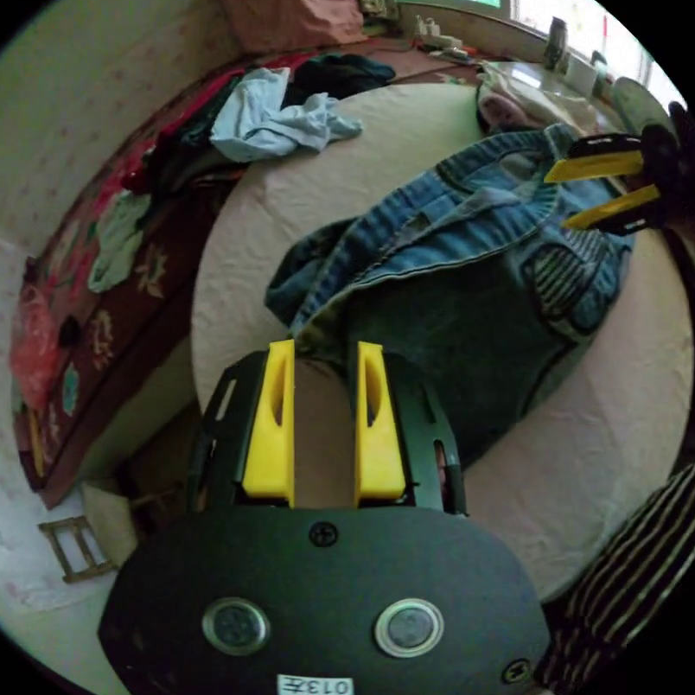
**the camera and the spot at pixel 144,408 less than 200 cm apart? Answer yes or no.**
yes

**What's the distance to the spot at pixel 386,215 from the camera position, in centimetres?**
I'd say 22.9 cm.

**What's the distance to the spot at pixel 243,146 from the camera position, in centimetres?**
28.8 cm, roughly.

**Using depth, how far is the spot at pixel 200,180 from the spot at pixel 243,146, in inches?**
Straight line: 9.0 in.

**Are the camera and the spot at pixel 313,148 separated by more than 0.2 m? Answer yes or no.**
yes

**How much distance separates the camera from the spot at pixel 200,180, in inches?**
Somewhere near 16.5 in.

